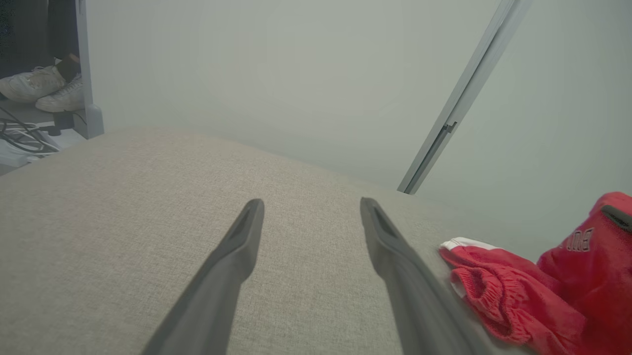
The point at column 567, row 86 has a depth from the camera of 0.626 m.
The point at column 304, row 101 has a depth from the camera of 0.664 m.
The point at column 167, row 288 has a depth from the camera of 0.182 m.
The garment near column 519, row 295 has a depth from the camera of 0.232 m.
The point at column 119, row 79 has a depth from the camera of 0.640 m.
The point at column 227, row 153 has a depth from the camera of 0.405 m.
